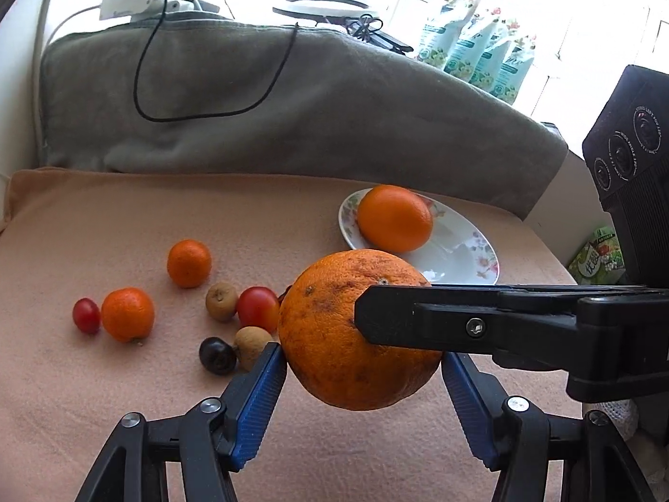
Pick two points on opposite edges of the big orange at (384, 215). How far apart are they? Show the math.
Actual size ≈ 7.6 cm
Edges: (357, 207), (432, 231)
Apparent size = √((432 − 357)² + (231 − 207)²) = 79 px
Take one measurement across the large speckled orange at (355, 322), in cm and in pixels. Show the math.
Actual size ≈ 6.3 cm
Edges: (343, 252), (371, 409)
Apparent size = √((371 − 343)² + (409 − 252)²) = 159 px
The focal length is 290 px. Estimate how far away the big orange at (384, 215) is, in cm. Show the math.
Depth = focal length × actual size / apparent size = 290 × 7.6 / 79 = 27.9 cm
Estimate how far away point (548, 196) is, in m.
0.51
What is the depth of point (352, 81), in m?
0.27
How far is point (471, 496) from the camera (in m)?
0.14
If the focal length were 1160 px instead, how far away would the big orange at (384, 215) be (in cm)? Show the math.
Depth = focal length × actual size / apparent size = 1160 × 7.6 / 79 = 111.6 cm
